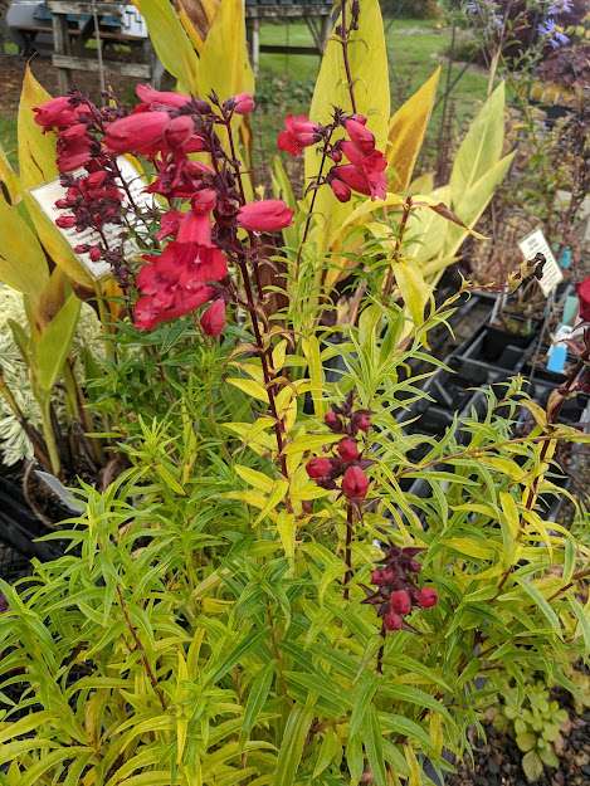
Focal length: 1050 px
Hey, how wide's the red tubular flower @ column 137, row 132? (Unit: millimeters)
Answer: 28 millimeters.
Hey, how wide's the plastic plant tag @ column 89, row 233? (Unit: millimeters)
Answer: 108 millimeters.
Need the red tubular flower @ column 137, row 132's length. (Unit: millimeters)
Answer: 45 millimeters.
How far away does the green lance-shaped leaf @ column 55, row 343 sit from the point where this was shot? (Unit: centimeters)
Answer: 113.1 centimeters.
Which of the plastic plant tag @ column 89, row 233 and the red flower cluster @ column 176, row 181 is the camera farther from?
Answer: The plastic plant tag.
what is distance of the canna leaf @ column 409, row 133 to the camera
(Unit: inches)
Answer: 55.6 inches.
